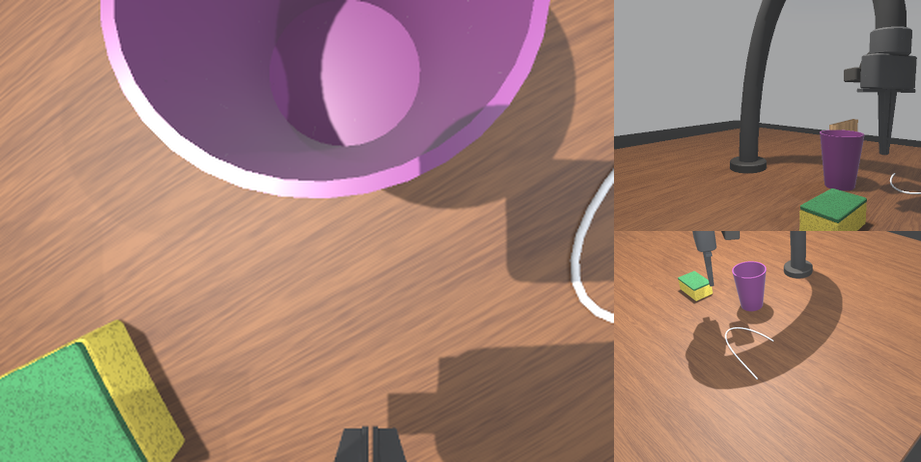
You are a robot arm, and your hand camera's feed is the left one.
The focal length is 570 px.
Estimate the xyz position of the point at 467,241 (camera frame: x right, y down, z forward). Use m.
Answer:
(0.059, 0.004, 0.203)

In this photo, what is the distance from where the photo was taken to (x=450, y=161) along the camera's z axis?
0.201 m

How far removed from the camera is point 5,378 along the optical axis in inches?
7.34

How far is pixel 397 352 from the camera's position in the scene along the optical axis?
0.687 ft

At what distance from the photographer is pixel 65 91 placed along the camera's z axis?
216 millimetres

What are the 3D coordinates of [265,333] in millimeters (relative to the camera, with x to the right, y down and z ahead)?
(-16, 39, 214)

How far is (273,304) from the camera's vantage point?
0.213m

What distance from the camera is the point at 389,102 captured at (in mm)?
198

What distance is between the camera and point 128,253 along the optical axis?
21.8cm

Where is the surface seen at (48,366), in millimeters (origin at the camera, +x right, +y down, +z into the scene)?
(-92, 47, 183)

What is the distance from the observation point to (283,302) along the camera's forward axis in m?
0.213

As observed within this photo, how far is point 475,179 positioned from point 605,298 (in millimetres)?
70

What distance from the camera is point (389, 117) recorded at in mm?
199
